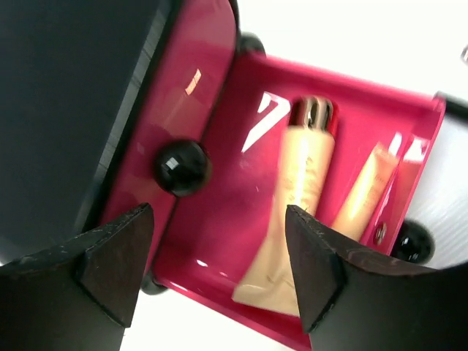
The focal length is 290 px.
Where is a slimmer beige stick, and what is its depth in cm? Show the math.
Position in the image: (369, 190)
Opposite edges: (354, 184), (380, 198)
Span in the image = √((380 − 354)² + (198 − 184)²) = 30 px
Physical span ≈ 1.8 cm
Depth = focal length × physical span ÷ span in the image = 290 × 1.8 ÷ 30 = 17.4 cm
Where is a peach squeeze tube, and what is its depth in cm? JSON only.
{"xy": [300, 190], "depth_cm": 18.1}
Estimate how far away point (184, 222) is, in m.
0.219
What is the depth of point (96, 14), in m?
0.135
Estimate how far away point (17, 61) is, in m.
0.154
